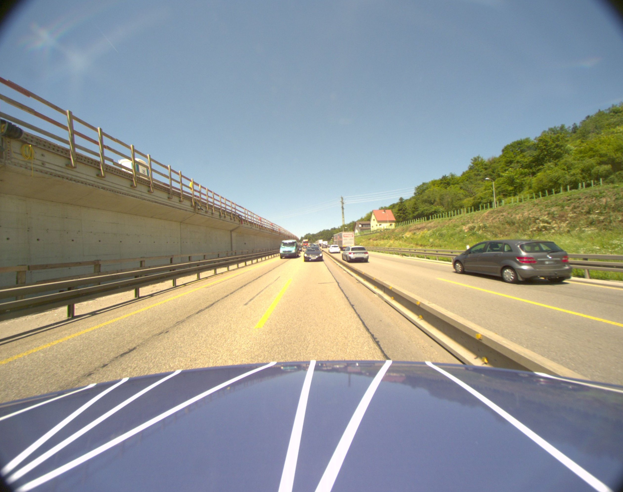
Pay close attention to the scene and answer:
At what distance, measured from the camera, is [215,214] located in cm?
1964

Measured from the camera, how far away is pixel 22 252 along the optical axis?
7498 millimetres

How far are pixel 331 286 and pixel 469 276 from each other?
6.94 meters

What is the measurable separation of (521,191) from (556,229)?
33158 mm

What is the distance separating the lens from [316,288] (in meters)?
8.77

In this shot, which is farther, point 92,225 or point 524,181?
point 524,181

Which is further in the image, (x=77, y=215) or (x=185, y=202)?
(x=185, y=202)

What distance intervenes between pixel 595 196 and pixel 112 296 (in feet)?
115

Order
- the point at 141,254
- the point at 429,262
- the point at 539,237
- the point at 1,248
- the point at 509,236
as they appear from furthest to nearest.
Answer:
the point at 509,236, the point at 539,237, the point at 429,262, the point at 141,254, the point at 1,248

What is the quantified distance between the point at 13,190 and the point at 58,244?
2.31 metres

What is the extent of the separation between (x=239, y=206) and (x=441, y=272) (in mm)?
21531

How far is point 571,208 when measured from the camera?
834 inches

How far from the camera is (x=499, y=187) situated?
47.3 meters

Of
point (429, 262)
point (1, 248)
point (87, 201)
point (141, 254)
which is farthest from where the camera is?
point (429, 262)

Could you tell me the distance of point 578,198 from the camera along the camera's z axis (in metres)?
21.6

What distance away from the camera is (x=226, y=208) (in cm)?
2188

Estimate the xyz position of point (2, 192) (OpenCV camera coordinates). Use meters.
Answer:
(-9.41, -1.62, 6.91)

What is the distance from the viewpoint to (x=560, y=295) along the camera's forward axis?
21.6 ft

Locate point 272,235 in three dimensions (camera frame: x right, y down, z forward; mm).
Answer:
(-8410, -2116, 47647)

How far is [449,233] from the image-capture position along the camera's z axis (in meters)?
33.4

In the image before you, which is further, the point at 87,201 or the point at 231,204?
the point at 231,204

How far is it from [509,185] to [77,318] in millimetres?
61314

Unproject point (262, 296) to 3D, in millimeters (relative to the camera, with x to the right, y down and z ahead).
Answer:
(-1647, 1707, 7511)
